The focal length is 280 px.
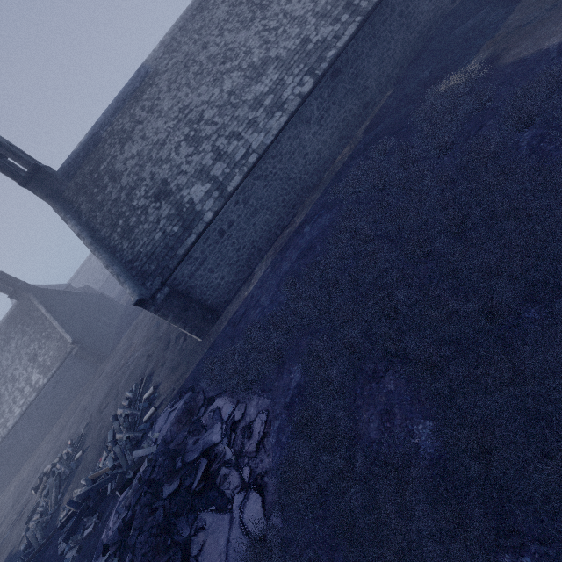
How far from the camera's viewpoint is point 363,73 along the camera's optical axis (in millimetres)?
12500

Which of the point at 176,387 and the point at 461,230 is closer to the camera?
the point at 461,230

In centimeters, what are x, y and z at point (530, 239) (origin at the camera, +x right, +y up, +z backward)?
(387, 65, -435)

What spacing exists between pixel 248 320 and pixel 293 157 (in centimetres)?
730

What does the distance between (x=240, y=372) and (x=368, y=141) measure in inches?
406

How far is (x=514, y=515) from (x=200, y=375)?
8.81 m

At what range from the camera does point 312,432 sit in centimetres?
527

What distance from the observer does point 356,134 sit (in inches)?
513

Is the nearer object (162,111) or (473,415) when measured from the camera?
(473,415)

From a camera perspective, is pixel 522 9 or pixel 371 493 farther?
pixel 522 9

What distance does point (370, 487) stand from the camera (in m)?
4.14

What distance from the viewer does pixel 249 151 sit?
11695 millimetres

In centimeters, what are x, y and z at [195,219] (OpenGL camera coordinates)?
(-355, 257, -1165)

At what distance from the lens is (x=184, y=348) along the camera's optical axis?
13555mm

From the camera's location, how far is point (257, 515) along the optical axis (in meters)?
5.36

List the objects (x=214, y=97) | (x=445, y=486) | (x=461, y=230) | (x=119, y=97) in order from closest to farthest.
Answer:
1. (x=445, y=486)
2. (x=461, y=230)
3. (x=214, y=97)
4. (x=119, y=97)

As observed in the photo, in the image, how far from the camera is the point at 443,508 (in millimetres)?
3449

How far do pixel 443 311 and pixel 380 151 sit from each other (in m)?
7.22

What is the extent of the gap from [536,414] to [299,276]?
20.8 feet

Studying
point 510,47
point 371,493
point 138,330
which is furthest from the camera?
point 138,330

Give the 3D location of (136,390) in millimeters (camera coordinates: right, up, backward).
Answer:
(-7603, -5754, -14789)

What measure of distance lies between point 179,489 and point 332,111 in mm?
14663

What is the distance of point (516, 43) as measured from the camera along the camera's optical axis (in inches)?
320
